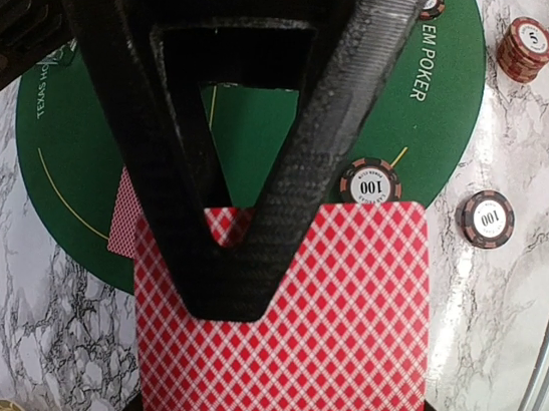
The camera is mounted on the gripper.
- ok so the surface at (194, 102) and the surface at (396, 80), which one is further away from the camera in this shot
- the surface at (396, 80)
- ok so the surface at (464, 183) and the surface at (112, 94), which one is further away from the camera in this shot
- the surface at (464, 183)
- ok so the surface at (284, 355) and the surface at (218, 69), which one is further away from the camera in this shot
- the surface at (218, 69)
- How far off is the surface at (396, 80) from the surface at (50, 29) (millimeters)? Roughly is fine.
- approximately 220 millimeters
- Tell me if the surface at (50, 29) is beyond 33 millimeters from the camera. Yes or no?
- yes
